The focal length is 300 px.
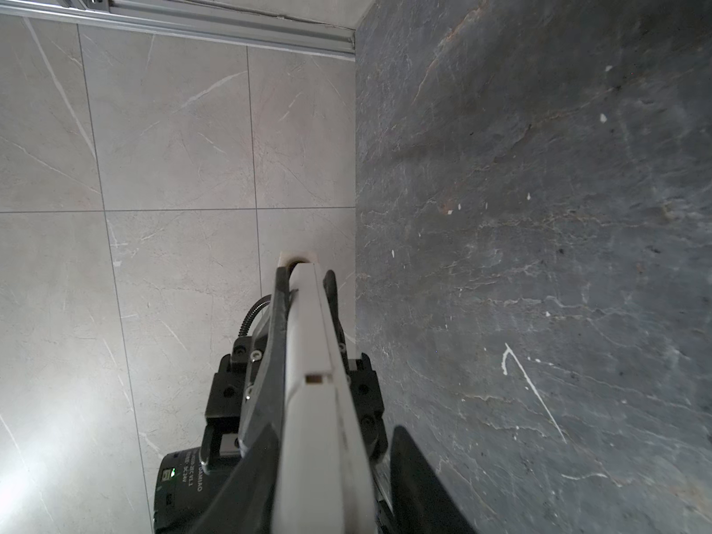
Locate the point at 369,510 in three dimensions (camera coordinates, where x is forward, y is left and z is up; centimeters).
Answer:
(5.5, -0.2, -4.2)

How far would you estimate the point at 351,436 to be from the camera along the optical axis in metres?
0.07

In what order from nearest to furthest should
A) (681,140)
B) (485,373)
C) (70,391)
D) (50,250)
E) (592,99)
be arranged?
(681,140) < (592,99) < (485,373) < (50,250) < (70,391)

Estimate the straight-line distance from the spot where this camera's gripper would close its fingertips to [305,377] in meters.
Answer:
0.03

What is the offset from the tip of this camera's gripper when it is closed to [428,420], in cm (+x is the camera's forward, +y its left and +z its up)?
(27.6, -9.5, -12.4)

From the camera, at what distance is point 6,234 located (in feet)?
1.42

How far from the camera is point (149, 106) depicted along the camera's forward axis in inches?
18.84

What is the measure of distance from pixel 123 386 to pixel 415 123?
65.0 cm

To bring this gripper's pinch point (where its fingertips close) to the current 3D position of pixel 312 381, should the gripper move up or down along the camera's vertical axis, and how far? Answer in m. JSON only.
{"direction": "up", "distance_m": 0.022}

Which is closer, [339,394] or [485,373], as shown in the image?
[339,394]

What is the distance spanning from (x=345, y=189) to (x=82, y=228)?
0.47 metres

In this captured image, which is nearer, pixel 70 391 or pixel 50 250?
pixel 50 250

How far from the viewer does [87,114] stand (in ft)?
1.47

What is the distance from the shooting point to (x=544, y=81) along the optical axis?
21.2 centimetres

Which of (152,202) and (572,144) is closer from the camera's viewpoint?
(572,144)

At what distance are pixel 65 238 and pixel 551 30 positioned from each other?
26.42 inches

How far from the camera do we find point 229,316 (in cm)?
58.0

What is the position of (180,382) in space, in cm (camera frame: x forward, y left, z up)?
(56.6, 34.9, -21.5)

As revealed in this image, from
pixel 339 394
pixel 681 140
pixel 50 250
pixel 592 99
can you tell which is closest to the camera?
pixel 339 394

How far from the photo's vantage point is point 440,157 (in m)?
0.32

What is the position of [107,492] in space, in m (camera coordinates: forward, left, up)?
(0.549, 0.490, -0.417)

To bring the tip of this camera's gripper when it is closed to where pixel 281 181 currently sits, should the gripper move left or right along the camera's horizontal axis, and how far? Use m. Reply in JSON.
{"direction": "left", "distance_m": 0.141}

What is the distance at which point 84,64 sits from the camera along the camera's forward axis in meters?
0.44

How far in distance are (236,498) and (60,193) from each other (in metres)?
0.62

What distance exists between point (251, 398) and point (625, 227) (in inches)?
8.50

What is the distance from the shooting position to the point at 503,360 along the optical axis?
0.26 meters

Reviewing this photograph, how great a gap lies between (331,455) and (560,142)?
22.9 cm
